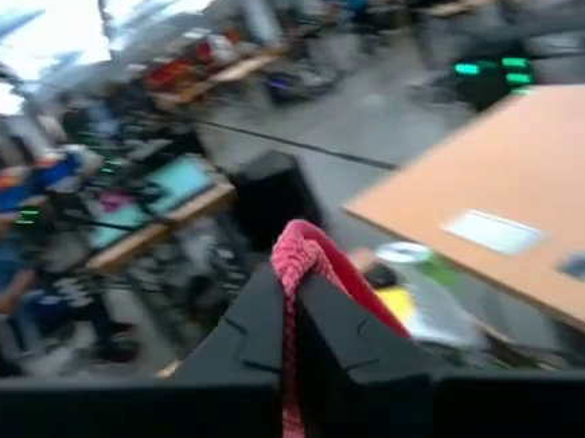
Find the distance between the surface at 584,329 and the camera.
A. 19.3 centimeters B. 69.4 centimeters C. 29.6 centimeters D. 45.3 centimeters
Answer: B.
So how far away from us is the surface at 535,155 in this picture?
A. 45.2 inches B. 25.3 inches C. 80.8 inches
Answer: A.
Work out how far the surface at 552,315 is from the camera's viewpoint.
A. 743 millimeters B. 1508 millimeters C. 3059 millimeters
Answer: A.
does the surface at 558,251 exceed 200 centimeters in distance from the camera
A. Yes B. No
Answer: B.
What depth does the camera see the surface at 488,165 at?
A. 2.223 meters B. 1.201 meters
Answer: B.
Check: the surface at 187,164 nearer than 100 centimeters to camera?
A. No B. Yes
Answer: A.
